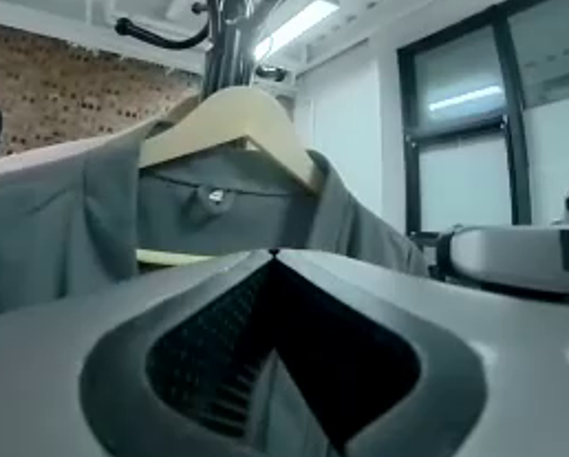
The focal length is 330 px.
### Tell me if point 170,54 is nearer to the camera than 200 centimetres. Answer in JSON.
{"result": false}

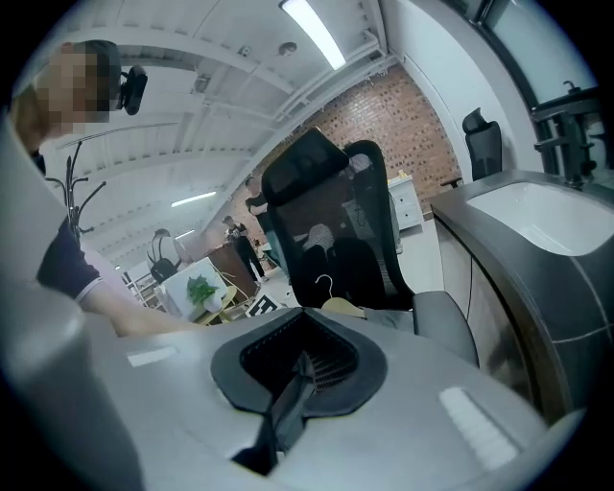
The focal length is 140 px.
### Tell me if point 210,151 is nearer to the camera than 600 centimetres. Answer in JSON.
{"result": true}

